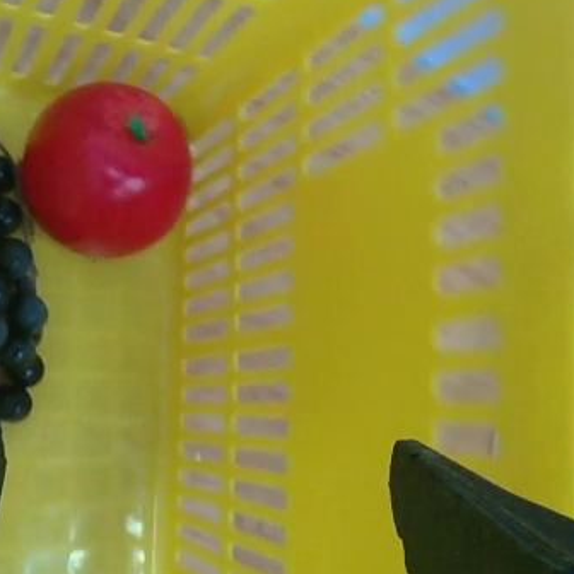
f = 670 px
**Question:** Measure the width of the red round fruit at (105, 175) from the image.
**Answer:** 7.8 centimeters.

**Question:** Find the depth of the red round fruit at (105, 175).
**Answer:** 29.0 centimeters.

